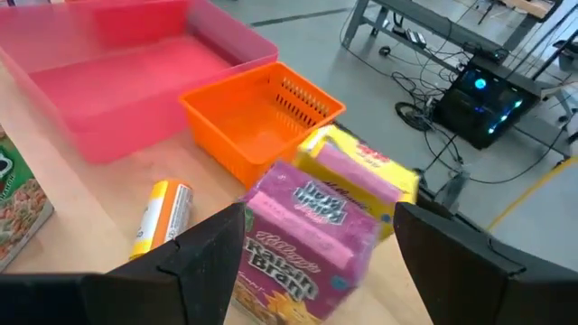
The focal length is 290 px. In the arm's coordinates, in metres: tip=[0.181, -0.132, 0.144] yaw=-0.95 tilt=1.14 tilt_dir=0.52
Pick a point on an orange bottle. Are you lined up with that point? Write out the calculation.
Orange bottle: pixel (161, 217)
Where the gripper would land if lowered vertically: (272, 302)
Error right in the picture ≈ -0.085 m
Error up in the picture ≈ 0.060 m
Picture right, in the arm's axes = (cos(yaw), sin(yaw)) = (cos(-0.95), sin(-0.95)) = (0.582, -0.813)
Picture up, in the arm's axes = (-sin(yaw), cos(yaw)) = (0.813, 0.582)
Move = error right × picture right + error up × picture up = -0.085 × (0.582, -0.813) + 0.060 × (0.813, 0.582) = (-0.001, 0.104) m
Goal = tip + move = (0.181, -0.132) + (-0.001, 0.104) = (0.180, -0.028) m
Distance to move = √((-0.001)² + 0.104²) = 0.104 m
Lined up (within 0.02 m)? 0.104 ≥ 0.02, so no
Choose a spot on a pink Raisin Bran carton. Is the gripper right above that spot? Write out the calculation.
Pink Raisin Bran carton: pixel (302, 229)
Where the gripper would land if lowered vertically: (272, 302)
Error right in the picture ≈ 0.003 m
Error up in the picture ≈ 0.014 m
Picture right, in the arm's axes = (cos(yaw), sin(yaw)) = (cos(-0.95), sin(-0.95)) = (0.582, -0.813)
Picture up, in the arm's axes = (-sin(yaw), cos(yaw)) = (0.813, 0.582)
Move = error right × picture right + error up × picture up = 0.003 × (0.582, -0.813) + 0.014 × (0.813, 0.582) = (0.013, 0.006) m
Goal = tip + move = (0.181, -0.132) + (0.013, 0.006) = (0.194, -0.126) m
Distance to move = √(0.013² + 0.006²) = 0.014 m
Lined up (within 0.02 m)? 0.014 < 0.02, so yes
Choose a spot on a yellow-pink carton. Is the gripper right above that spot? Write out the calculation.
Yellow-pink carton: pixel (361, 171)
Where the gripper would land if lowered vertically: (272, 302)
Error right in the picture ≈ 0.039 m
Error up in the picture ≈ 0.056 m
Picture right, in the arm's axes = (cos(yaw), sin(yaw)) = (cos(-0.95), sin(-0.95)) = (0.582, -0.813)
Picture up, in the arm's axes = (-sin(yaw), cos(yaw)) = (0.813, 0.582)
Move = error right × picture right + error up × picture up = 0.039 × (0.582, -0.813) + 0.056 × (0.813, 0.582) = (0.068, 0.001) m
Goal = tip + move = (0.181, -0.132) + (0.068, 0.001) = (0.249, -0.131) m
Distance to move = √(0.068² + 0.001²) = 0.068 m
Lined up (within 0.02 m)? 0.068 ≥ 0.02, so no
